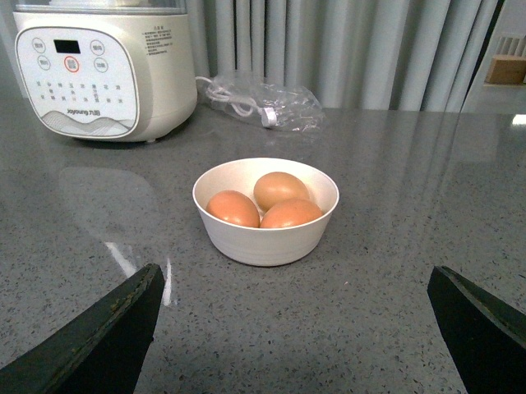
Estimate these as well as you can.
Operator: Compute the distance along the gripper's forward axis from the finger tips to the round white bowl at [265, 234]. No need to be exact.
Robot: approximately 4 inches
